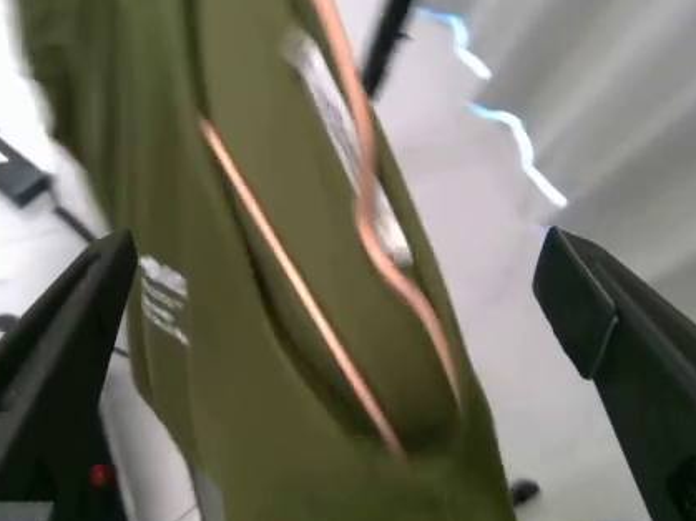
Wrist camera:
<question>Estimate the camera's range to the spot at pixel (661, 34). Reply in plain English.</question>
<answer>Approximately 1115mm.</answer>
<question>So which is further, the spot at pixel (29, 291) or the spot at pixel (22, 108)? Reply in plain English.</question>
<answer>The spot at pixel (22, 108) is the more distant one.</answer>
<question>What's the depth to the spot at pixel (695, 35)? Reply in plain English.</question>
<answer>The camera is 1058mm from the spot at pixel (695, 35).</answer>
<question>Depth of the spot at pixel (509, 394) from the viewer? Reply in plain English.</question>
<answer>Estimated at 1217mm.</answer>
